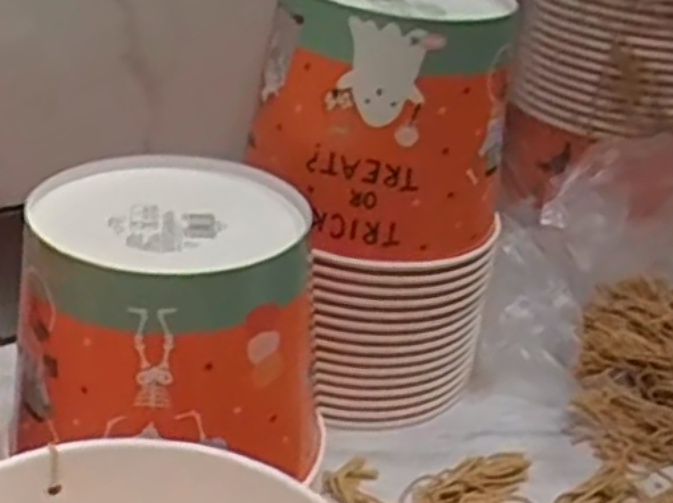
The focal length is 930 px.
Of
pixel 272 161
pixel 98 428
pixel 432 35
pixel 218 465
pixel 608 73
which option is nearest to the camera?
pixel 218 465

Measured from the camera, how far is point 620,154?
2.156ft

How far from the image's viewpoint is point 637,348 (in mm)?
622

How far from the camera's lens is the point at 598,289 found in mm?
663

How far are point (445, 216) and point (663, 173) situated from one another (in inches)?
7.88

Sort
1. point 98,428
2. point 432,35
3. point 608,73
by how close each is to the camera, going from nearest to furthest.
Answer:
1. point 98,428
2. point 432,35
3. point 608,73

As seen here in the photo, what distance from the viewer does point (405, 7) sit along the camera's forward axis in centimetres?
53.1

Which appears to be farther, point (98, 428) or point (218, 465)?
point (98, 428)

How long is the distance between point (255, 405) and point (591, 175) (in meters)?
0.349

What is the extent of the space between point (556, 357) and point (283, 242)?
0.257 m

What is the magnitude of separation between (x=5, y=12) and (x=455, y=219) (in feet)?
0.899

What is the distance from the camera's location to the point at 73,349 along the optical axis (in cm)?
39.8

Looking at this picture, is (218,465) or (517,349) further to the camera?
(517,349)

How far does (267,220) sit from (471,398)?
230 mm

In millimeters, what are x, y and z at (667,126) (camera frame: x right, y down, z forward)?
(237, -90, 677)

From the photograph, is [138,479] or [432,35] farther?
[432,35]

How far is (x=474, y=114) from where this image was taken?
500 millimetres

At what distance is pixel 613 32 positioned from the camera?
0.663 metres

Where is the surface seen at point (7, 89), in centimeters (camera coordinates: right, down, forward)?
(-18.9, -9.3, 53.5)

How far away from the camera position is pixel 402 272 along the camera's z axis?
52.2 centimetres

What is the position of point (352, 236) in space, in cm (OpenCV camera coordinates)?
(0.9, -0.8, 50.9)

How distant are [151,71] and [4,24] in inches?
3.87

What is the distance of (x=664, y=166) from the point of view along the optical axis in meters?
0.633
